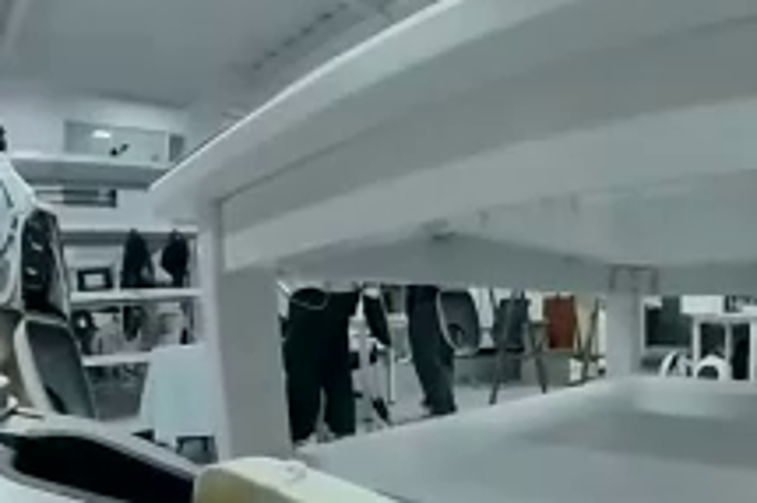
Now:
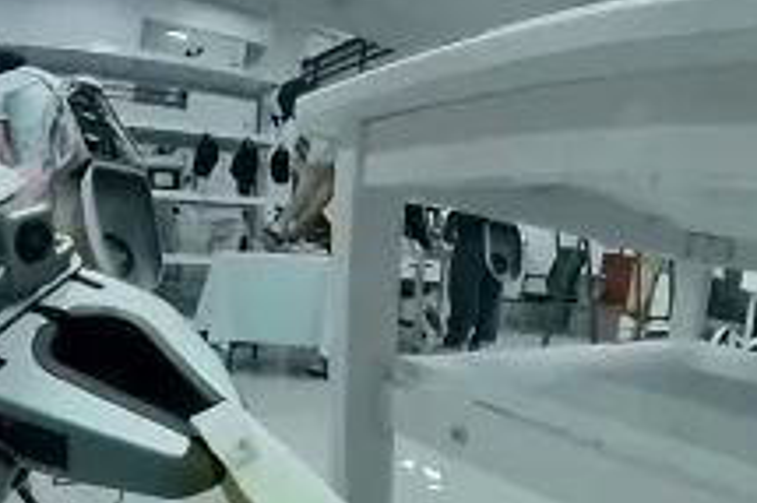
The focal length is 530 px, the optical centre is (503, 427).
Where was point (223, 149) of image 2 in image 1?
[152, 244]
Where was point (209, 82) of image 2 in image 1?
[134, 178]
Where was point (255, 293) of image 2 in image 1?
[194, 387]
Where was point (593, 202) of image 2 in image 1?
[492, 250]
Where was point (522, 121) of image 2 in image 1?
[359, 174]
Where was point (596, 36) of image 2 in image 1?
[405, 61]
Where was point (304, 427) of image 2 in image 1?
out of view
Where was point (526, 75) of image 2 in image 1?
[351, 122]
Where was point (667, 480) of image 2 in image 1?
out of view
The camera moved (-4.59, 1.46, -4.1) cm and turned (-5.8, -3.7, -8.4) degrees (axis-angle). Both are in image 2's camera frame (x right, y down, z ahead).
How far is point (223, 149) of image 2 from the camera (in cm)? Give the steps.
Match in image 1: (152, 244)
Lens distortion: too large to triangulate
Estimated depth ≈ 320.5 cm
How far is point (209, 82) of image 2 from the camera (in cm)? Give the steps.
Match in image 1: (134, 178)
Lens distortion: too large to triangulate
Estimated depth ≈ 309.5 cm
